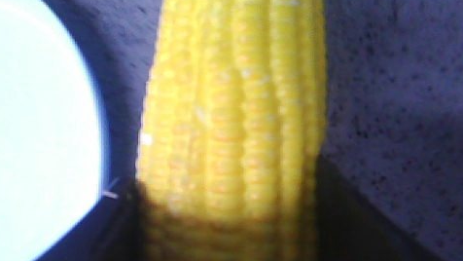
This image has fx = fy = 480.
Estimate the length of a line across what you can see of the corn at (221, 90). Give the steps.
Actual size ≈ 4.2 cm
Endpoints: (147, 90), (325, 90)
Size in the image = 325 - 147 = 178 px
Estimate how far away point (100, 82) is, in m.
0.217
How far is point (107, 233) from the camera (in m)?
0.083
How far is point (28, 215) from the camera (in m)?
0.218
